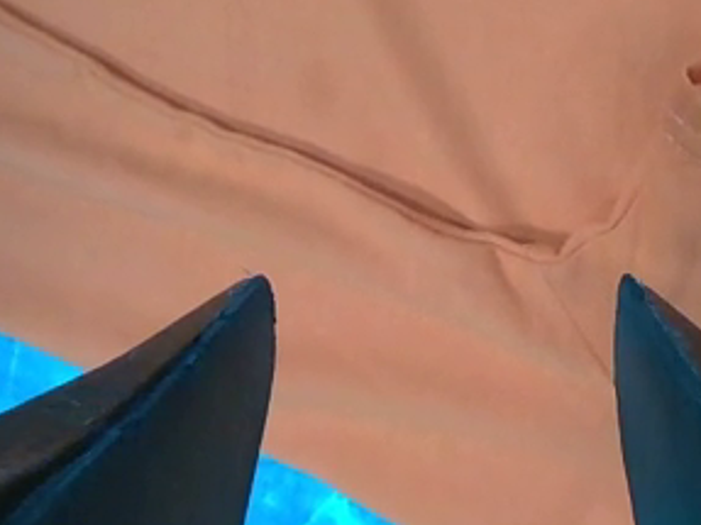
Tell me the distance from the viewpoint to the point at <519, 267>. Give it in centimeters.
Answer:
25.3 centimeters
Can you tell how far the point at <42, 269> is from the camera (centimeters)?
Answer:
32.6 centimeters
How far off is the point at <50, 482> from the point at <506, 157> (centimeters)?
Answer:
18.3 centimeters
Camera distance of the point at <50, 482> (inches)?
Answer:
3.2 inches
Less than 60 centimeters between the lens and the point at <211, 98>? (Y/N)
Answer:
Y
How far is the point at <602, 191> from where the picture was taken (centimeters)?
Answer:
23.7 centimeters
